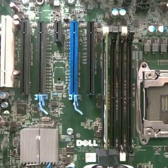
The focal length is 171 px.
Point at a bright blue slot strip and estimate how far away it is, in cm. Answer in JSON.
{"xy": [74, 56], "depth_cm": 21.0}
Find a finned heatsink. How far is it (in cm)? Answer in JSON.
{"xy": [39, 145], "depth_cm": 20.7}
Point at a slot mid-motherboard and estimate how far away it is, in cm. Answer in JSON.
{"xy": [91, 123], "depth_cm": 21.7}
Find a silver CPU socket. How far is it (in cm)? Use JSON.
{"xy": [167, 102], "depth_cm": 21.6}
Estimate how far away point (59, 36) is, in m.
0.208
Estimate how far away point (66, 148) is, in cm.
21.5
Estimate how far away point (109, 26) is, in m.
0.215
